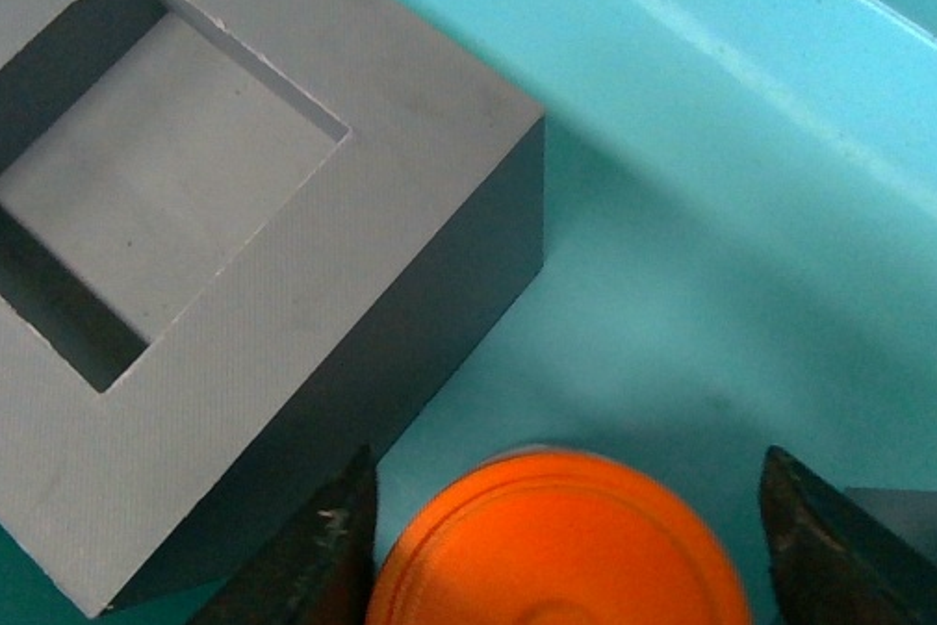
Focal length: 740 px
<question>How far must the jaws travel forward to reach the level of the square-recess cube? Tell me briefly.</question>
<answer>Something like 3.5 centimeters.</answer>
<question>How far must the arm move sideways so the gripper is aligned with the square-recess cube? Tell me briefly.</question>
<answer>5.2 centimeters left.</answer>
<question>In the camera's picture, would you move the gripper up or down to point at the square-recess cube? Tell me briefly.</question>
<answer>Up, in the image.</answer>
